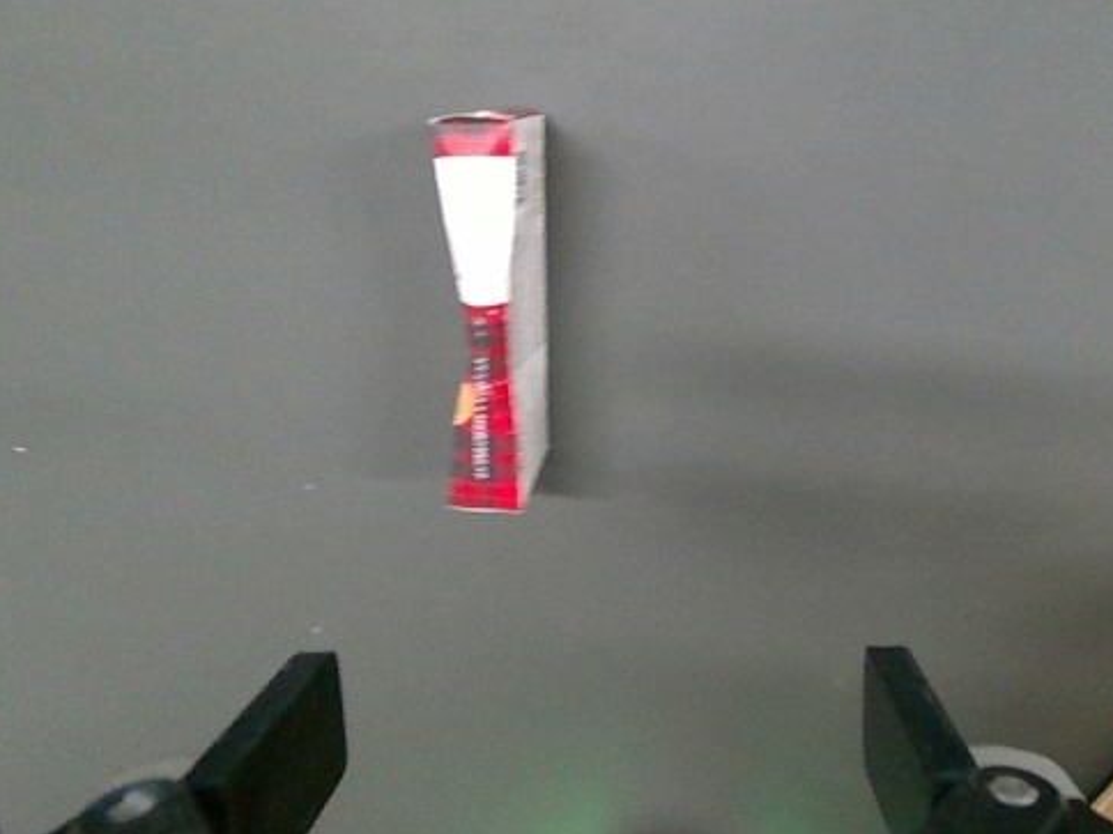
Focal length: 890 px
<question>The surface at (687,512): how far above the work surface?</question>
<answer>0.0 inches</answer>
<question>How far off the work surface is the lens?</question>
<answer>21.2 inches</answer>
